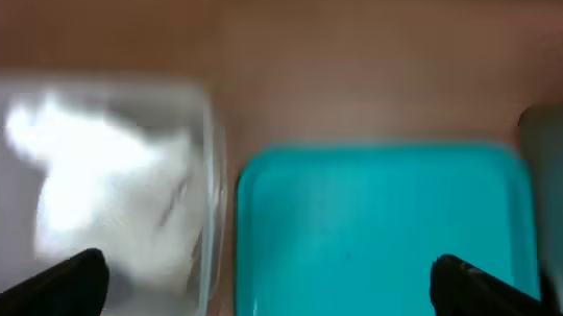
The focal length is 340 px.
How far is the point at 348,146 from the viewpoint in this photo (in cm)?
35.2

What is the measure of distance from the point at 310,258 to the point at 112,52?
0.969 ft

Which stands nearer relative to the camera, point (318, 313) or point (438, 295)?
point (438, 295)

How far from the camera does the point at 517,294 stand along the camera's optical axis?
72mm

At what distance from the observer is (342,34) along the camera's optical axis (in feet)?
1.18

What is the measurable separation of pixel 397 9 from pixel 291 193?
0.23 meters

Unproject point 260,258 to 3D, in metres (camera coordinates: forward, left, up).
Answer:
(0.344, 0.022, -0.101)

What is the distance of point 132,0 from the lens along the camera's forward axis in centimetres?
34.8

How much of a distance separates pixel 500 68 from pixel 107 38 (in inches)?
16.64

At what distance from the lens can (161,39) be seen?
13.71 inches

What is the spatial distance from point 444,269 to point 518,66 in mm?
376

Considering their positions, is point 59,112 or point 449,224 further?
point 449,224

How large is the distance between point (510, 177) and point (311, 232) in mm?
218

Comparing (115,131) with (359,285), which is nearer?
(115,131)

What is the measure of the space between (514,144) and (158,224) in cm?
37.5

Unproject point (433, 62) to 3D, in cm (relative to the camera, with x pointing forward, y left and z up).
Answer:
(36.5, -16.3, 10.3)

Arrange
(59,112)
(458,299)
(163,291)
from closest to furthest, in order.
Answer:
1. (458,299)
2. (59,112)
3. (163,291)

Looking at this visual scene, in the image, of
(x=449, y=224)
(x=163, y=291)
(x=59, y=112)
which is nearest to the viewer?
(x=59, y=112)

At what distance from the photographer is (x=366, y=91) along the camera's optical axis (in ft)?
1.18

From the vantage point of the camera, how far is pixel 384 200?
1.157 ft

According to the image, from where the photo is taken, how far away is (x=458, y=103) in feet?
1.20

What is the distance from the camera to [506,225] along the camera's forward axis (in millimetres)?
359

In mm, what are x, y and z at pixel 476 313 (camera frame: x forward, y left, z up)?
(79, -44, -35)
